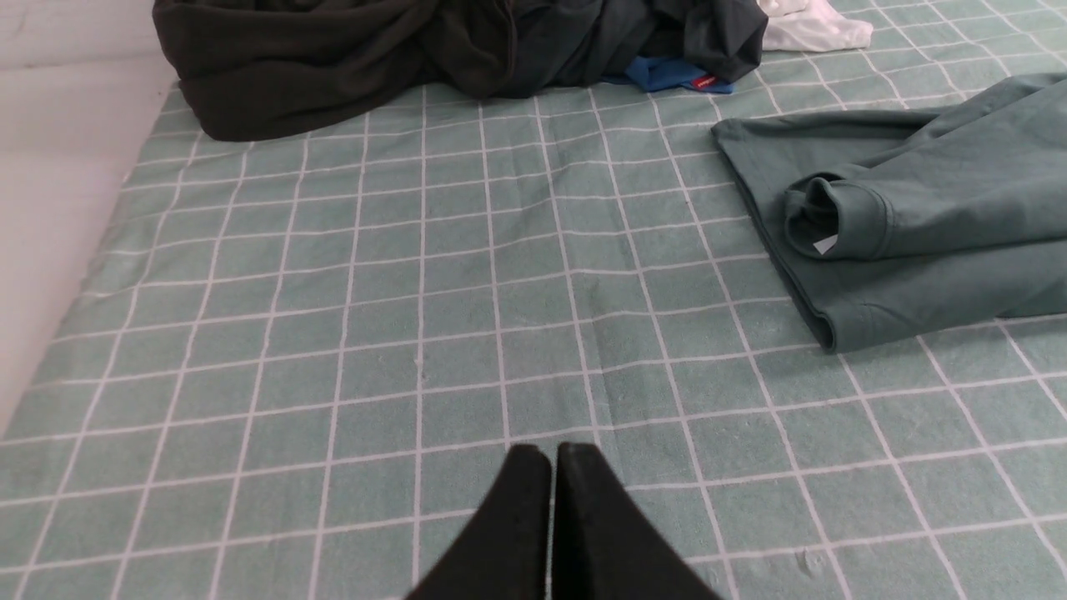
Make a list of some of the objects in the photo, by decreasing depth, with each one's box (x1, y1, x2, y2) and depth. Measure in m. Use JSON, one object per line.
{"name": "white cloth", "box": [758, 0, 873, 52], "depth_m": 0.671}
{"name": "blue cloth", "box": [604, 57, 734, 94], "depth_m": 0.633}
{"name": "black cloth", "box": [501, 0, 768, 98], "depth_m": 0.620}
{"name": "black cloth", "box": [153, 0, 515, 141], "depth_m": 0.600}

